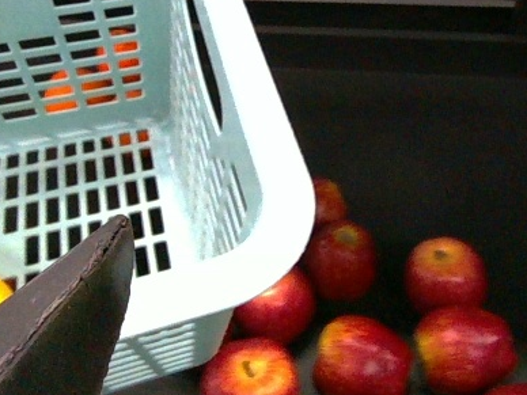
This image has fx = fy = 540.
Operator: Sorting the image centre and the red fruit at (361, 365) by x descending, which comes first, the object or the centre?
(a) the centre
(b) the object
Robot: b
Operator: If the camera panned left, would the basket at (60, 101)'s distance from the centre of the view grow?
(a) no
(b) yes
Robot: a
